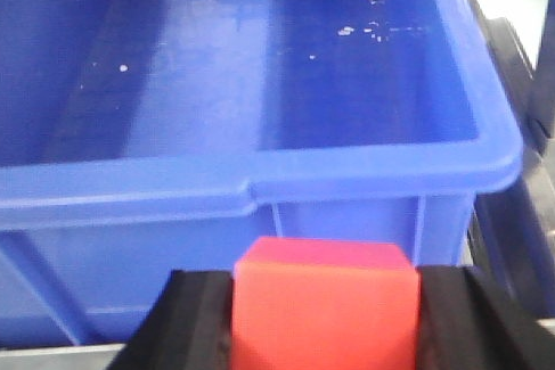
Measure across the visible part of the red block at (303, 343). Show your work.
True size: about 3.2 cm
Endpoints: (233, 341), (414, 347)
Apparent size = sqrt((414 - 233)^2 + (347 - 341)^2) = 181 px
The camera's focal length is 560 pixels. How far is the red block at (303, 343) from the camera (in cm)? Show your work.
Depth = focal length * true size / apparent size = 560 * 3.2 / 181 = 9.9 cm
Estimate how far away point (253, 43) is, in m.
0.595
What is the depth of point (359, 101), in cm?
51.9
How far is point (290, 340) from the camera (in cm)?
9.8
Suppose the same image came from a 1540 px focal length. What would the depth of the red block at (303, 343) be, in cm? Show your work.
Depth = focal length * true size / apparent size = 1540 * 3.2 / 181 = 27.2 cm
